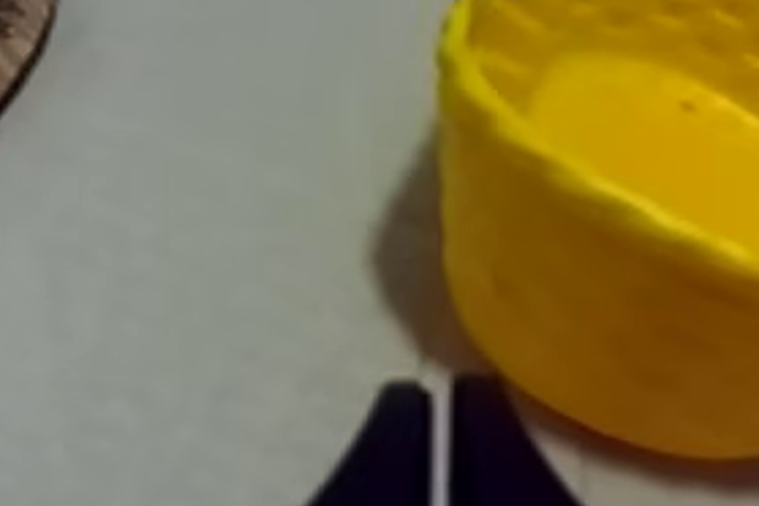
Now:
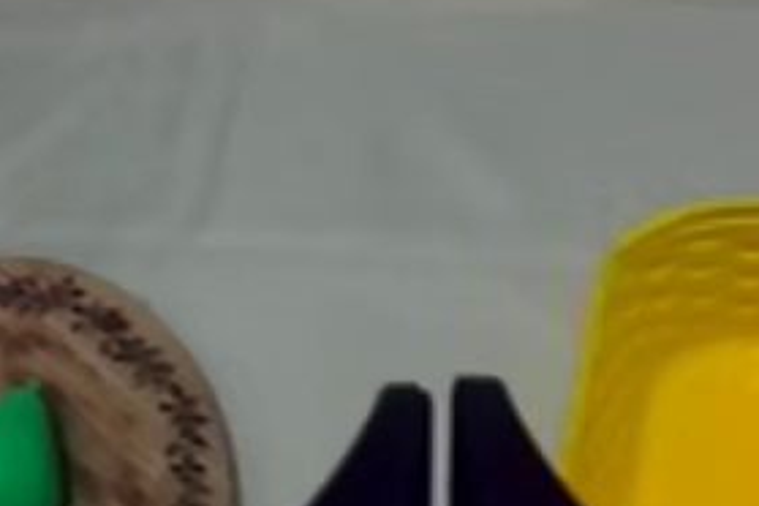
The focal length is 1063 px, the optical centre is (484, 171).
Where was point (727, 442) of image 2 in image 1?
[626, 143]
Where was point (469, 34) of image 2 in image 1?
out of view
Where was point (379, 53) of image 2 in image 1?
out of view
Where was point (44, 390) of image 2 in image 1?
out of view
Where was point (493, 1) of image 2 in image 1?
out of view
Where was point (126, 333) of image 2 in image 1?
out of view
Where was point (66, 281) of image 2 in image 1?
out of view
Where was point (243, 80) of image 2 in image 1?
out of view
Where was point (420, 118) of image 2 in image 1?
out of view
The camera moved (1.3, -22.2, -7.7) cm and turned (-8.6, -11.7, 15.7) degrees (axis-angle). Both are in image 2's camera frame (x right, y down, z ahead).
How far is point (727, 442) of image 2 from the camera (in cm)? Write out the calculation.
Same point in image 1: (626, 143)
Lens distortion: too large to triangulate
Depth ≈ 46.8 cm
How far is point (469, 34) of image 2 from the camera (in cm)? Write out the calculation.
Same point in image 1: out of view, so can't triangulate
Depth ≈ 63.2 cm
